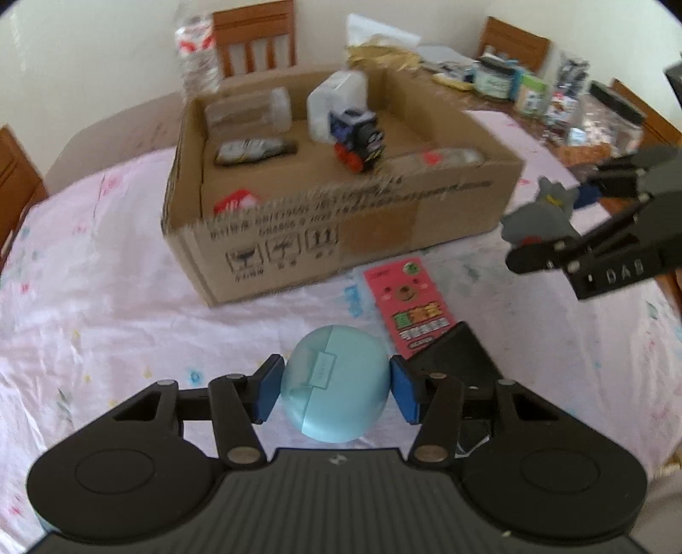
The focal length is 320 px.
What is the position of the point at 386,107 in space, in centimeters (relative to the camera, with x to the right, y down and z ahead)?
(6.5, -23.8, 37.2)

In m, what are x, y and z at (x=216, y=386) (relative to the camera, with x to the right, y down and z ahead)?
(-0.038, 0.032, 0.092)

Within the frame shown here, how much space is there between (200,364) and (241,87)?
0.975ft

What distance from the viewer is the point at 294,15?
0.842 m

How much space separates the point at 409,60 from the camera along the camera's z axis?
43.7 cm

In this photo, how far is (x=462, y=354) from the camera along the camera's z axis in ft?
0.545

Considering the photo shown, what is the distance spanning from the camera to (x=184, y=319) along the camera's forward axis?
20.3cm

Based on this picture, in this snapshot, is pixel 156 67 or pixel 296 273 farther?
pixel 156 67

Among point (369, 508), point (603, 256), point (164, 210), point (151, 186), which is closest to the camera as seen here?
point (369, 508)

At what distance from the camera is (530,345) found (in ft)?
0.636

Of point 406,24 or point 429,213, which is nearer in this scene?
point 429,213

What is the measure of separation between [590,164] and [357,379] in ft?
1.391

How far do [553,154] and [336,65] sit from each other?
0.453 metres

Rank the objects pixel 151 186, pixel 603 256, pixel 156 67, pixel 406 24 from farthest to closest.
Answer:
pixel 406 24
pixel 156 67
pixel 151 186
pixel 603 256

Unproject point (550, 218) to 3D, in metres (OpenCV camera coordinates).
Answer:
(0.138, -0.044, 0.169)

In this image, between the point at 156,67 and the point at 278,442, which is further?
the point at 156,67

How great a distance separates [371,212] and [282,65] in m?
1.165

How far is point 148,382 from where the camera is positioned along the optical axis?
0.578 feet

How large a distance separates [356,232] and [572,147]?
381 millimetres

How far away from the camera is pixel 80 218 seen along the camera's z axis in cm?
26.9

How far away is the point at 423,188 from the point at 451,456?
161mm

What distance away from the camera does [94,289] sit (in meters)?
0.214

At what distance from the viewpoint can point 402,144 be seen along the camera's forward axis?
315mm
